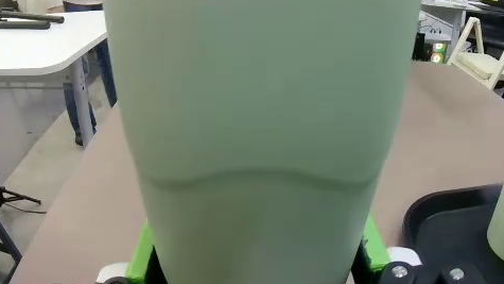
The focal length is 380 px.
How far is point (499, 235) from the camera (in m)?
0.24
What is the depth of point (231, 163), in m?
0.07
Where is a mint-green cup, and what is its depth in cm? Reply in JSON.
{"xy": [255, 135], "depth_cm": 6.9}
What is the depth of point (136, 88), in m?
0.07
